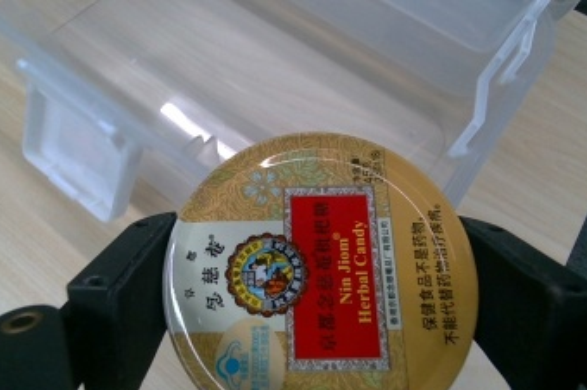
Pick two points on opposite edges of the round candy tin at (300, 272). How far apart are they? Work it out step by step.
Actual span ≈ 6.5 cm
Edges: (166, 272), (475, 272)
Span in the image = 475 - 166 = 309 px
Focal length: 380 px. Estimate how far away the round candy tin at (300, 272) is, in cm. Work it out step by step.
Depth = focal length × actual span / span in the image = 380 × 6.5 / 309 = 8.0 cm
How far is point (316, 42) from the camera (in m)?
0.314
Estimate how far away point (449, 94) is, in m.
0.300
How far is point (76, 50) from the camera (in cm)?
29.9
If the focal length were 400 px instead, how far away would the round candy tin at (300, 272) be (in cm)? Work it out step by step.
Depth = focal length × actual span / span in the image = 400 × 6.5 / 309 = 8.4 cm
